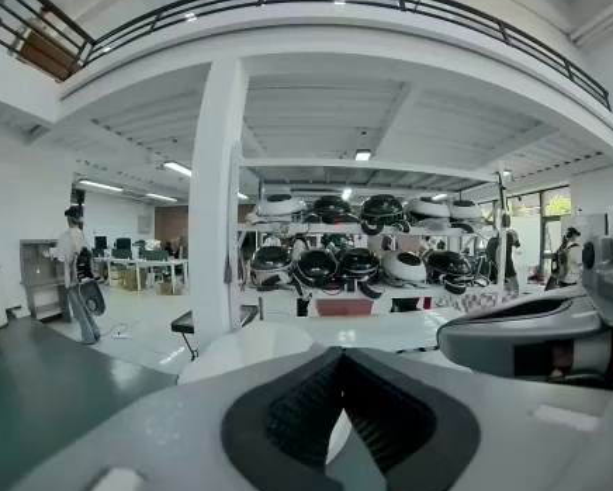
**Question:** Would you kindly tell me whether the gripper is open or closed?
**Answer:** It's not clear from this view.

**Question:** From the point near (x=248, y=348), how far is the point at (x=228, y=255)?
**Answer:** Estimated: 0.58 m.

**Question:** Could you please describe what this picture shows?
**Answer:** A wide-angle view of a bright, white-walled workspace shows a rack holding two rows of rounded black and white devices, with several people standing around and desks in the background.

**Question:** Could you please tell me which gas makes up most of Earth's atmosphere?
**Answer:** Nitrogen

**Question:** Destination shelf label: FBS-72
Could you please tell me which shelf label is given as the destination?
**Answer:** FBS-72

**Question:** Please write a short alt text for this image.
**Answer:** Fisheye view of a white workshop with rounded black and white devices stored on a rack.

